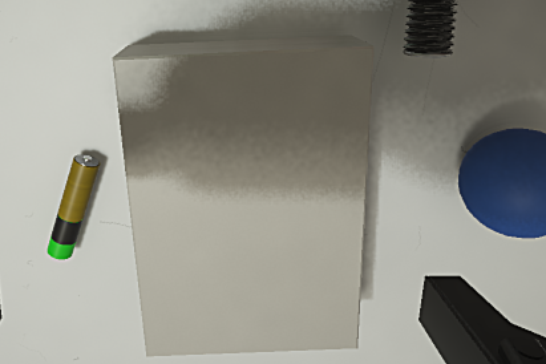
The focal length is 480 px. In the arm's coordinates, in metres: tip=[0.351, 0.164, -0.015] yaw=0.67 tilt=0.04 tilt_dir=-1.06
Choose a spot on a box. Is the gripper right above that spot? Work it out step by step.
Box: pixel (247, 190)
Going straight down, the gripper lands at: (214, 185)
Offset right in the picture ≈ 0.012 m
Offset up in the picture ≈ -0.002 m
Picture right, in the arm's axes = (cos(yaw), sin(yaw)) = (cos(0.67), sin(0.67)) = (0.784, 0.621)
Picture up, in the arm's axes = (-sin(yaw), cos(yaw)) = (-0.621, 0.784)
Move = offset right · picture right + offset up · picture up = 0.012 · (0.784, 0.621) + (-0.002) · (-0.621, 0.784) = (0.011, 0.006) m
Target = tip + move = (0.351, 0.164) + (0.011, 0.006) = (0.362, 0.170) m
Length of the move = √(0.011² + 0.006²) = 0.013 m
Lined up (within 0.02 m)? 0.013 < 0.02, so yes
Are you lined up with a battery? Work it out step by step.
Battery: pixel (73, 206)
Going straight down, the gripper lands at: (214, 185)
Offset right in the picture ≈ -0.055 m
Offset up in the picture ≈ -0.018 m
Picture right, in the arm's axes = (cos(yaw), sin(yaw)) = (cos(0.67), sin(0.67)) = (0.784, 0.621)
Picture up, in the arm's axes = (-sin(yaw), cos(yaw)) = (-0.621, 0.784)
Move = offset right · picture right + offset up · picture up = -0.055 · (0.784, 0.621) + (-0.018) · (-0.621, 0.784) = (-0.032, -0.048) m
Target = tip + move = (0.351, 0.164) + (-0.032, -0.048) = (0.319, 0.116) m
Length of the move = √((-0.032)² + (-0.048)²) = 0.058 m
Lined up (within 0.02 m)? 0.058 ≥ 0.02, so no
